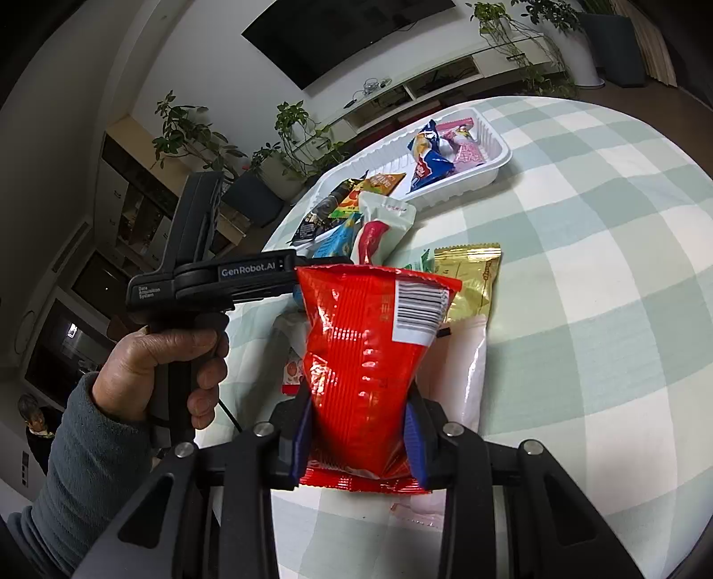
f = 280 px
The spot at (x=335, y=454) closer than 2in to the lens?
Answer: No.
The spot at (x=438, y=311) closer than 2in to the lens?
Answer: No.
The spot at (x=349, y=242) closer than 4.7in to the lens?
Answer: No.
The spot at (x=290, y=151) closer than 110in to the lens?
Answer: Yes.
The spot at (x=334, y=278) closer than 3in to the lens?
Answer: No.
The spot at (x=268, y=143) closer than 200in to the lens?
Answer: Yes.
